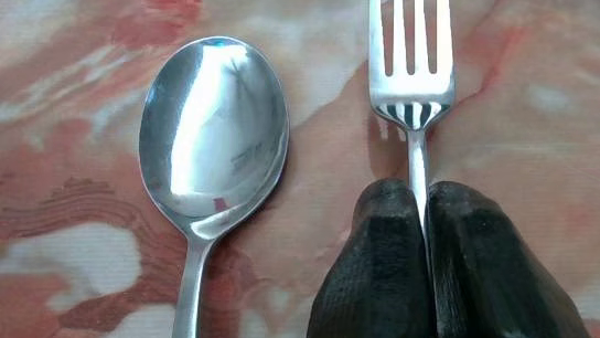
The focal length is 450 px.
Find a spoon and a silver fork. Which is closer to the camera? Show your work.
Spoon: at (214, 131), depth ≈ 11.5 cm
Silver fork: at (415, 99), depth ≈ 13.6 cm
Depths: 11.5 < 13.6
Answer: spoon
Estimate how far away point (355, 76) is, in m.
0.143
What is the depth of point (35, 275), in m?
0.114
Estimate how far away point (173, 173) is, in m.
0.113
